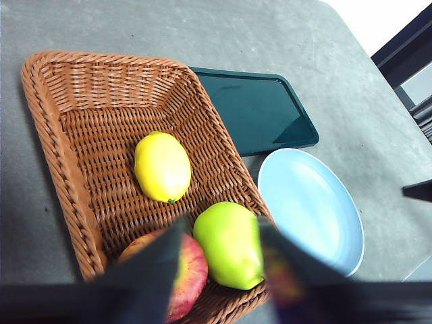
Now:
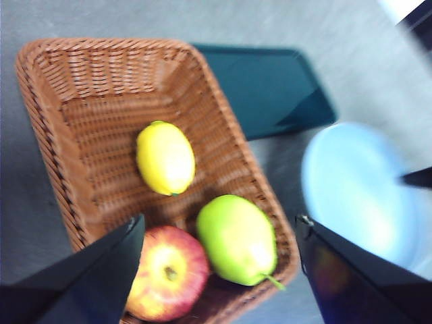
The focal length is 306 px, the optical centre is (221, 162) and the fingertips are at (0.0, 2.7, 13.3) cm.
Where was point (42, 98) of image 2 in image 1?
[47, 104]
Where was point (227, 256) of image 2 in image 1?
[226, 258]
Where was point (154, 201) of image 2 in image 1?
[149, 210]
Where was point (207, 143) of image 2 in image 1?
[201, 155]
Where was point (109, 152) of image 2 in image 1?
[106, 162]
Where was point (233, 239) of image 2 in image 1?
[231, 241]
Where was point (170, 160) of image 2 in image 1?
[169, 166]
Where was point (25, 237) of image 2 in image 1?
[20, 242]
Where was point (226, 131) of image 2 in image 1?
[220, 143]
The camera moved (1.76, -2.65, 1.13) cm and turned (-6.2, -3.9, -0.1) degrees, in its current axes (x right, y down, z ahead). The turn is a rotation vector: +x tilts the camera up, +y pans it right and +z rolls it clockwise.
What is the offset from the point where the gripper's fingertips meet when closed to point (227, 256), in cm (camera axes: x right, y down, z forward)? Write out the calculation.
Match in image 1: (226, 258)
Lens distortion: small
Without the rotation = (226, 258) rotated by (6.2, 3.9, 0.1) degrees = (246, 223)
Disparity in y = 223 - 256 = -33 px
Pixels from centre = 223 - 162 = 61 px
Depth = (focal length × move down - pixels from centre × move ahead) / disparity = (306 × (-2.65) - 61 × 1.13) / (-33) = (-810.9 - 68.93) / (-33) = -879.83 / (-33) = 26.7 cm
Right of the camera = (x - centre x) × depth / focal length = (227 - 221) × 26.7 / 306 = 0.5 cm
Down from the camera = (y - centre y) × depth / focal length = (256 - 162) × 26.7 / 306 = 8.2 cm
Offset = (right, down, depth) - fingertips = (0.5, 8.2, 26.7) - (0.0, 2.7, 13.3) = (0.5, 5.5, 13.4) cm
Between the fingers? no
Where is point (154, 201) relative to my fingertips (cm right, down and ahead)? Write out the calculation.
Match in image 1: (149, 210)
Lens distortion: small
Without the rotation = (149, 210) rotated by (6.2, 3.9, 0.1) degrees = (171, 176)
Disparity in y = 176 - 201 = -25 px
Pixels from centre = 176 - 162 = 14 px
Depth = (focal length × move down - pixels from centre × move ahead) / disparity = (306 × (-2.65) - 14 × 1.13) / (-25) = (-810.9 - 15.82) / (-25) = -826.72 / (-25) = 33.1 cm
Right of the camera = (x - centre x) × depth / focal length = (154 - 221) × 33.1 / 306 = -7.2 cm
Down from the camera = (y - centre y) × depth / focal length = (201 - 162) × 33.1 / 306 = 4.2 cm
Offset = (right, down, depth) - fingertips = (-7.2, 4.2, 33.1) - (0.0, 2.7, 13.3) = (-7.2, 1.5, 19.8) cm
Between the fingers? no
